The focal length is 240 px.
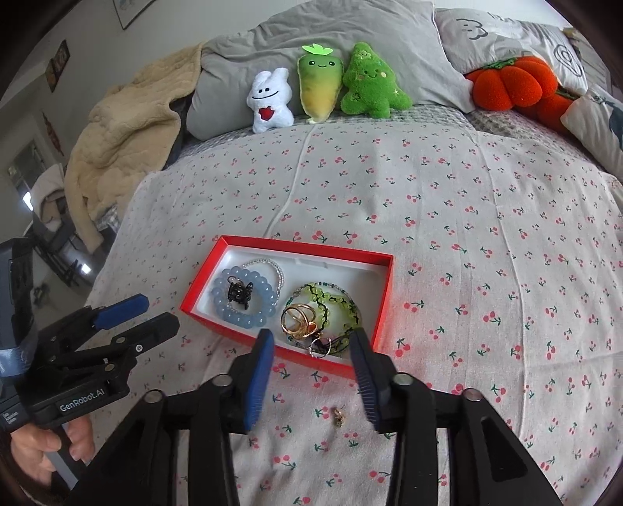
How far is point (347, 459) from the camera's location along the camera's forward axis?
141 mm

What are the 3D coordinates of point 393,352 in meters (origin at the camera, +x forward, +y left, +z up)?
(0.187, -0.068, -0.066)

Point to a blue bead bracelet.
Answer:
[238, 315]

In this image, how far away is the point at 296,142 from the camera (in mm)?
378

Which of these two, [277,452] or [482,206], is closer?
[277,452]

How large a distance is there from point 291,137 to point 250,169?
3.85 inches

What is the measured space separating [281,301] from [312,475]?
0.497 ft

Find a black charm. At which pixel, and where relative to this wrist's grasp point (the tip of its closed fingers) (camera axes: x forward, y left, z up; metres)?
[240,294], offset (0.074, 0.065, 0.018)

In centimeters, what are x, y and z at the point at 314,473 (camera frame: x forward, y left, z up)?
(13.9, -0.1, -15.6)

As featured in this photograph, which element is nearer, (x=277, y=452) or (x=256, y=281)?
(x=277, y=452)

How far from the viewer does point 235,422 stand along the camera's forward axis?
0.202ft

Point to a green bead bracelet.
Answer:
[335,300]

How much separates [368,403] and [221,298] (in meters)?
0.18

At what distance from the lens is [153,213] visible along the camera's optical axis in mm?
486

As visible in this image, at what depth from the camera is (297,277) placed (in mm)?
213

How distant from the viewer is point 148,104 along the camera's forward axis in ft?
1.69

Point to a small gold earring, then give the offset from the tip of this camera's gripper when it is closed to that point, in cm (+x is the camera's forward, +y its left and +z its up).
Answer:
[339, 417], offset (3.5, -2.0, -7.6)

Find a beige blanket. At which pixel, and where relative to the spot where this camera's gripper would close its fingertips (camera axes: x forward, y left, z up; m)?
(129, 148), offset (0.486, 0.697, 0.510)

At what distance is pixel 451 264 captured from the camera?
8.23 inches

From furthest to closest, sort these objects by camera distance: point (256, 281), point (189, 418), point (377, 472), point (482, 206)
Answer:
point (482, 206) → point (256, 281) → point (377, 472) → point (189, 418)

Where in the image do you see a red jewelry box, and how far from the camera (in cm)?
[380,308], 15.7 cm

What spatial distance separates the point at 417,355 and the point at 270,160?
1.220ft

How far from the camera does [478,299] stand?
184 mm
